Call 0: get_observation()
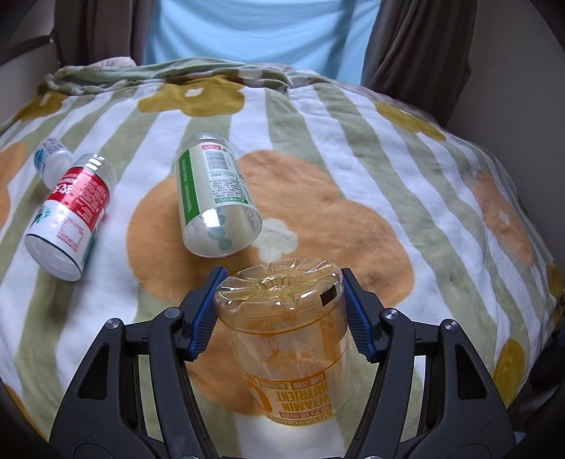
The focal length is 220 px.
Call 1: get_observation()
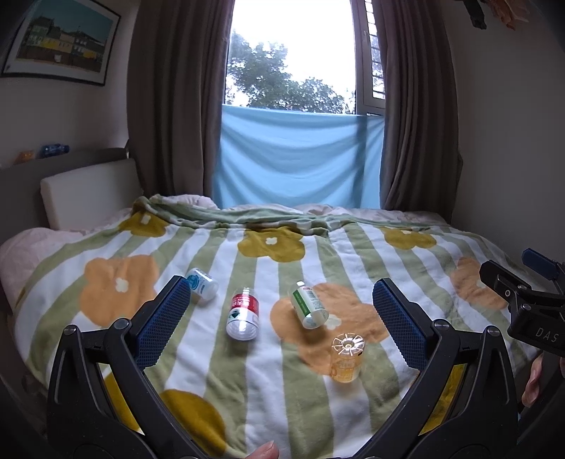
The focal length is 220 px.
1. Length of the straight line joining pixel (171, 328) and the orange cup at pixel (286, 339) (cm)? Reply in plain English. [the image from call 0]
As the crow flies, pixel (171, 328) to the orange cup at pixel (286, 339) is 4.3 cm.
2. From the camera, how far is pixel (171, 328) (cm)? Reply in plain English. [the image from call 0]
From where the picture was taken, pixel (171, 328) is about 6.5 cm away.
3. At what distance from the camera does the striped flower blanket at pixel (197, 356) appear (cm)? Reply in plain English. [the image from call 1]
The range from the camera to the striped flower blanket at pixel (197, 356) is 33.3 cm.
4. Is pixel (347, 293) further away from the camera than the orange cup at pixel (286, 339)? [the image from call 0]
Yep.
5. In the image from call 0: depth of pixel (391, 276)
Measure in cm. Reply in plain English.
Pixel (391, 276) lies at roughly 18.3 cm from the camera.
